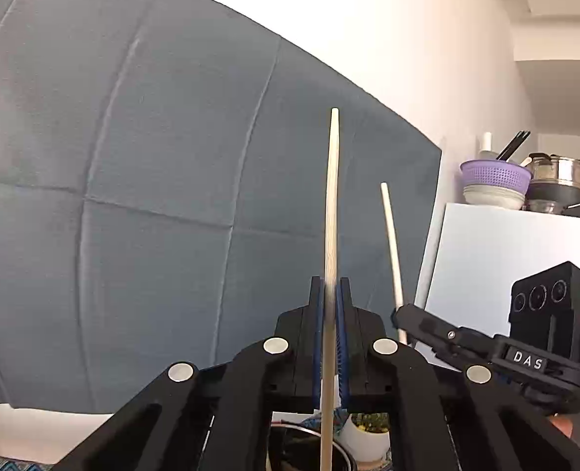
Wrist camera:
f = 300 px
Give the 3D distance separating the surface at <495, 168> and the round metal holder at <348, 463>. 79.5 cm
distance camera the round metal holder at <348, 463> 19.9 cm
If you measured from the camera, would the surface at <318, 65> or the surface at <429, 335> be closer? The surface at <429, 335>
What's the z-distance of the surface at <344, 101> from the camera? 51.1 cm
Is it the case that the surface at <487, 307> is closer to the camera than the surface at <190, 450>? No
